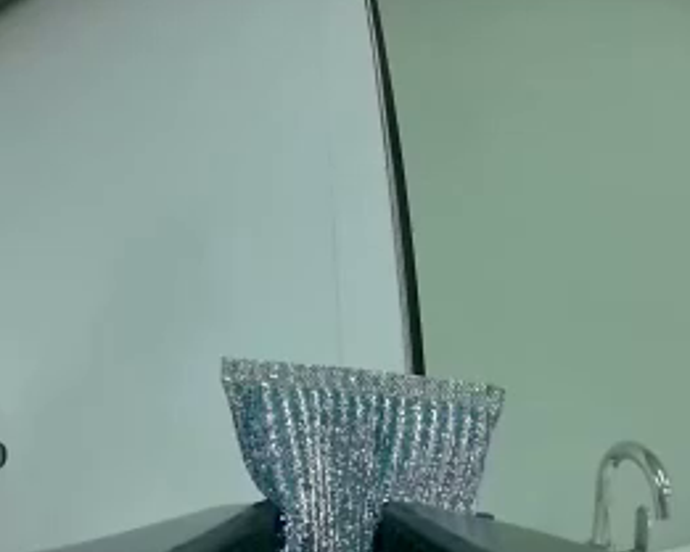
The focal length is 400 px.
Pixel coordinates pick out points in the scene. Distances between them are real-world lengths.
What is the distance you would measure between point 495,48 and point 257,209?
0.67 metres

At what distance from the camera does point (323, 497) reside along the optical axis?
10.0 cm

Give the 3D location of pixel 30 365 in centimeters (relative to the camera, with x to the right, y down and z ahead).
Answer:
(-70.4, 18.7, 73.8)

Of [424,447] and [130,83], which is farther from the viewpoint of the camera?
[130,83]

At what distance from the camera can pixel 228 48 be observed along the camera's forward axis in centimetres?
82.6

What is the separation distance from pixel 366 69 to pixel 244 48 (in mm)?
291

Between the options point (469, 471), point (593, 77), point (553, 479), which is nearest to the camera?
point (469, 471)

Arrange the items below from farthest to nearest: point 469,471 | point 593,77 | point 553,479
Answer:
1. point 593,77
2. point 553,479
3. point 469,471

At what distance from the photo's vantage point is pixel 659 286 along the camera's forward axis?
0.65 metres

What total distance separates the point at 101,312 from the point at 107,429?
0.756 feet

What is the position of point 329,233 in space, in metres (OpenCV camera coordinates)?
(-0.026, -0.071, 0.662)

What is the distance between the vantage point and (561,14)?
0.85m

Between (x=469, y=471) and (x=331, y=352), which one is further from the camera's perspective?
(x=331, y=352)

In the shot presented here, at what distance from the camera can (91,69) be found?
927mm

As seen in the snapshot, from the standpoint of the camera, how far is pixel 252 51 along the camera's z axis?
2.652ft

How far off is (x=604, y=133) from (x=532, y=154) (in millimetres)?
178

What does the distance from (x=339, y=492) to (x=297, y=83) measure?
798 millimetres

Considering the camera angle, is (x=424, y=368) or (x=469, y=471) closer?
(x=469, y=471)

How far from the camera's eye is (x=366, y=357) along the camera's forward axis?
1.959 ft

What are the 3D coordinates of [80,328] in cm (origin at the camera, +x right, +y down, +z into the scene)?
(-54.3, 10.0, 72.6)

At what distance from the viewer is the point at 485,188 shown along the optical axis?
0.76m

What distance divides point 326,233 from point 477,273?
28.4cm

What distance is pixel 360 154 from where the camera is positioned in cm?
68.6
